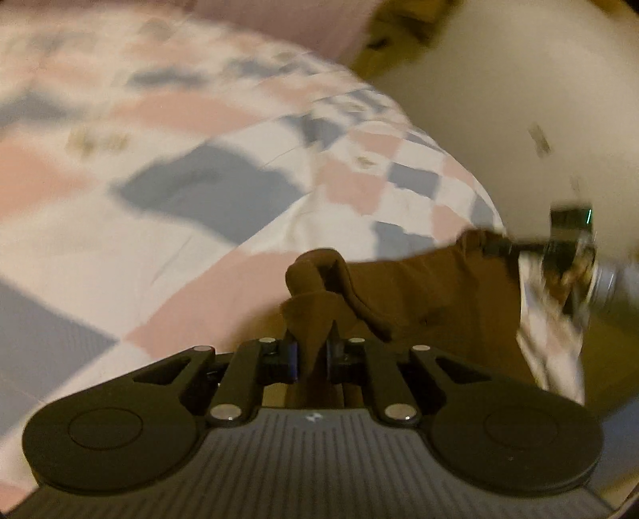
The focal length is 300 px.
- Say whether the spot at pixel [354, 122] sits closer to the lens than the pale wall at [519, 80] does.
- yes
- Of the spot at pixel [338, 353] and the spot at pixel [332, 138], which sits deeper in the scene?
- the spot at pixel [332, 138]
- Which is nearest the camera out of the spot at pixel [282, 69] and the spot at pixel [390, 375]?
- the spot at pixel [390, 375]
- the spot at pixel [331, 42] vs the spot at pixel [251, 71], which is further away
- the spot at pixel [331, 42]
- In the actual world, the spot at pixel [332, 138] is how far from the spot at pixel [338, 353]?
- 46.2 centimetres
